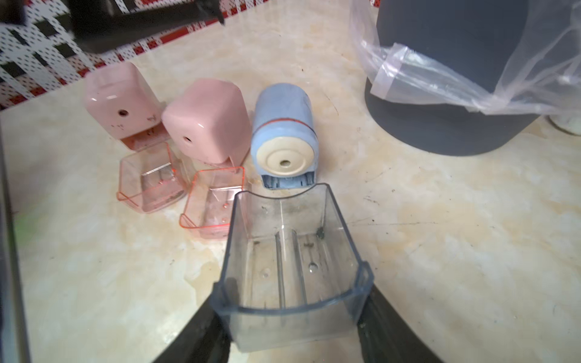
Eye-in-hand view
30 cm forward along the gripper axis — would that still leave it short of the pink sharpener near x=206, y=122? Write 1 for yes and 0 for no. 0
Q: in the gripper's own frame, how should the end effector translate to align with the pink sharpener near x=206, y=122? Slide 7.8 cm to the left and 4.8 cm up.
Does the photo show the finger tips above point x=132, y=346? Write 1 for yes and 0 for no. 1.
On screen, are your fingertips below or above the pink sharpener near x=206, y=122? In the frame, the fingertips are below the pink sharpener near x=206, y=122.
